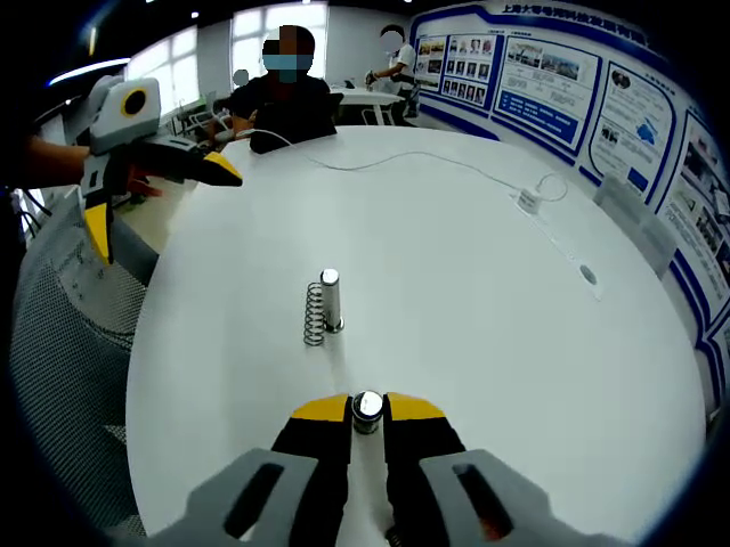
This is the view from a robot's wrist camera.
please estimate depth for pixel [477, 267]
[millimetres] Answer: That's 246 millimetres.
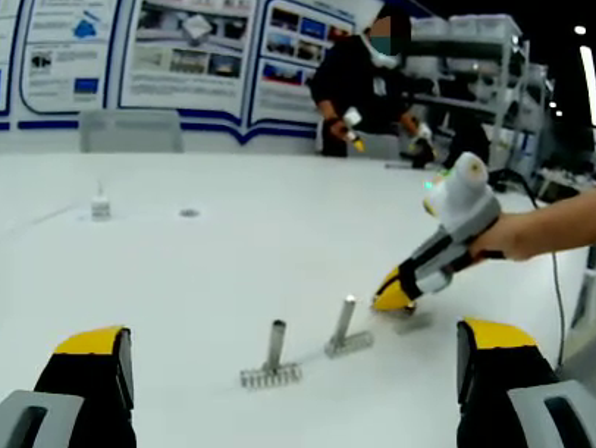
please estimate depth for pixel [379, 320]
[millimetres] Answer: That's 357 millimetres.
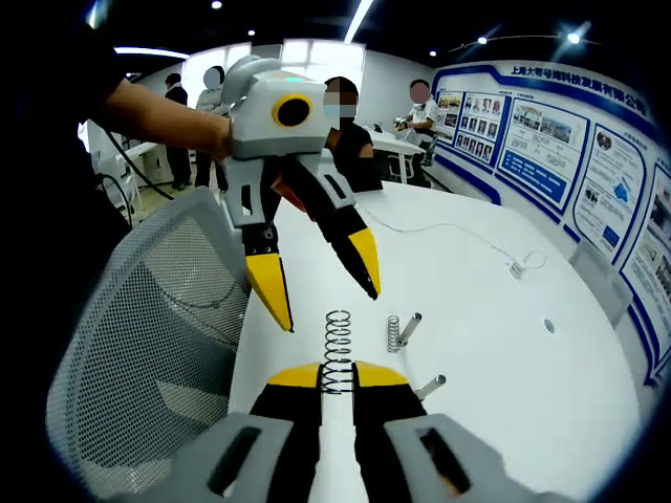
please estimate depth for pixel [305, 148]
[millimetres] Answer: That's 159 millimetres.
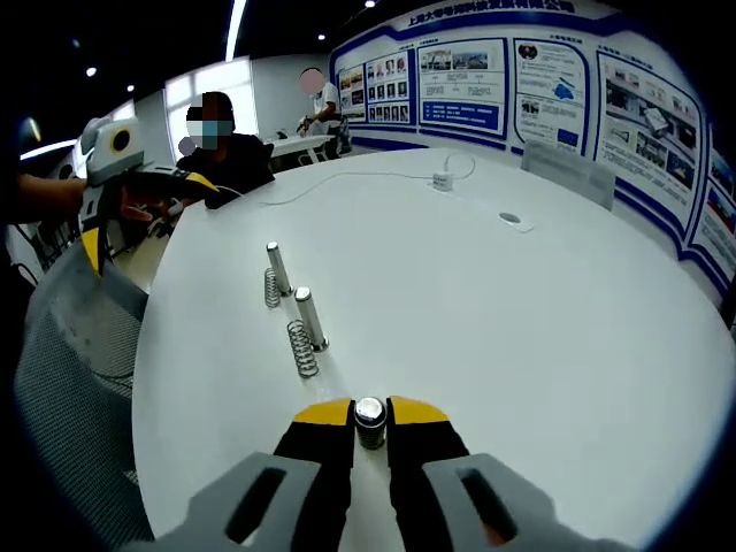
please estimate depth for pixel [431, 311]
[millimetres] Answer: That's 218 millimetres.
